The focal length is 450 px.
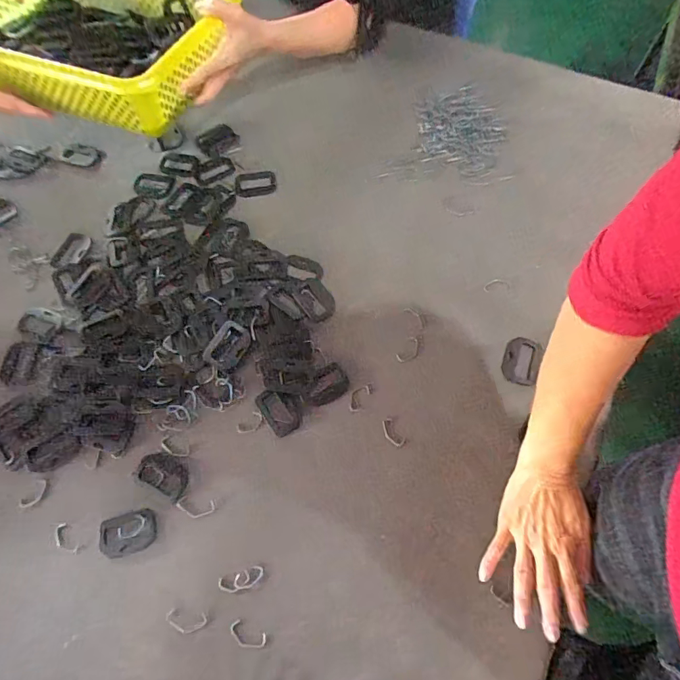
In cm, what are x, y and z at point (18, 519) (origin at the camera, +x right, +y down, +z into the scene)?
(-35.9, 20.0, 50.0)

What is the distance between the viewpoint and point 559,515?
1.441ft

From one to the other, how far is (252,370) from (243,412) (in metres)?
0.053

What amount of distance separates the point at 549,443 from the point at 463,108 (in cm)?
56.6

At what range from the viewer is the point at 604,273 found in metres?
0.320

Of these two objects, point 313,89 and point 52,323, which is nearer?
point 52,323

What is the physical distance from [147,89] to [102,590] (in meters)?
0.543

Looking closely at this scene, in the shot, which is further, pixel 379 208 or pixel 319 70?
pixel 319 70

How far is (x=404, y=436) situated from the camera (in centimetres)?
53.6

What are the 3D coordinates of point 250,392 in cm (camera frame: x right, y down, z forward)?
(-11.0, 6.5, 55.0)

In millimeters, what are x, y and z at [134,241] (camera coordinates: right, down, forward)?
(-291, -140, 635)

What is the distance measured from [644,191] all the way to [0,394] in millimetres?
675

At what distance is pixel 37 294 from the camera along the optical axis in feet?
2.015

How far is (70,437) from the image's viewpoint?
20.66 inches

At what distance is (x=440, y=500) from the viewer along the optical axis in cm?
50.4

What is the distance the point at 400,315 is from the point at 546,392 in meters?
0.224

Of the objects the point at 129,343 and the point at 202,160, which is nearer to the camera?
the point at 129,343

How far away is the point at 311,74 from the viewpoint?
0.740 metres

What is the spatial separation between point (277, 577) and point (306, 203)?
49.3 cm

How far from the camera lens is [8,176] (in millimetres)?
678

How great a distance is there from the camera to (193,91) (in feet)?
1.928

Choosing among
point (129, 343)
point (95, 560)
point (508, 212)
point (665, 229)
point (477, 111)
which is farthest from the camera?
point (477, 111)

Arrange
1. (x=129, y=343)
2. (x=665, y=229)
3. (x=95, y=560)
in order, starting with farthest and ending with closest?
(x=129, y=343)
(x=95, y=560)
(x=665, y=229)
